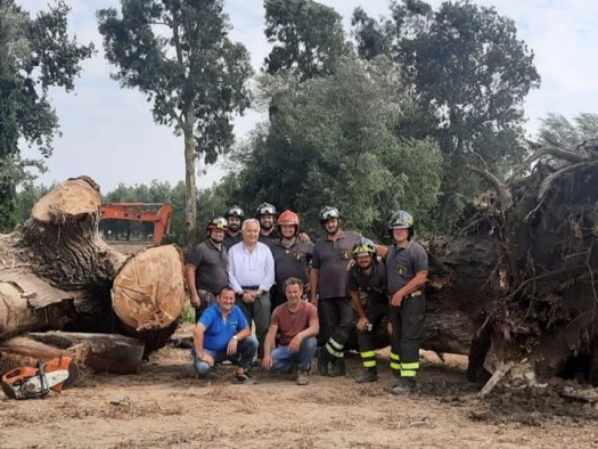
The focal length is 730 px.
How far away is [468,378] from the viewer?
291 inches

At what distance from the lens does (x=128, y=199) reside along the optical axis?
190 ft

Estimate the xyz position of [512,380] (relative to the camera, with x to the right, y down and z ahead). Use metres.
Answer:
(1.85, 1.35, 6.30)

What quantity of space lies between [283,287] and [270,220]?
84 cm

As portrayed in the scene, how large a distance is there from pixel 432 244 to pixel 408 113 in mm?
25685

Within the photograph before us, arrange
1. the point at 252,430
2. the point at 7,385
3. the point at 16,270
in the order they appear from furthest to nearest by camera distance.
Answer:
the point at 16,270 > the point at 7,385 > the point at 252,430

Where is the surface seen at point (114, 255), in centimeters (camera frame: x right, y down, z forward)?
(-205, 35, 817)

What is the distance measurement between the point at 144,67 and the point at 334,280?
27020 mm

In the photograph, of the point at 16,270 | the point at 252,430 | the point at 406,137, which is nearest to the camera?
the point at 252,430

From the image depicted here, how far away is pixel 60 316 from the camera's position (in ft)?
25.8

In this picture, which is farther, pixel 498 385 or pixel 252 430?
pixel 498 385

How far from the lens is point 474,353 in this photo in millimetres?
7196

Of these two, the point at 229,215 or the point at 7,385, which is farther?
the point at 229,215

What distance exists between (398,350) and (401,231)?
47.3 inches

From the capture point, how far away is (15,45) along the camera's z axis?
22850mm

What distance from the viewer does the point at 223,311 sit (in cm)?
735

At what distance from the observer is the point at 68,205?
754 centimetres

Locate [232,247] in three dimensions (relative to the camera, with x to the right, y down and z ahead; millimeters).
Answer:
(-721, 255, 7995)

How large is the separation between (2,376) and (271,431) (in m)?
2.96

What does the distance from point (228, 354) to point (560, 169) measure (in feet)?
12.0

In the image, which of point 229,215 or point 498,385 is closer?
point 498,385

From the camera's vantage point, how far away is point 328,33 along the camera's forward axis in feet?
113

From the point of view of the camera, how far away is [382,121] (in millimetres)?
28025
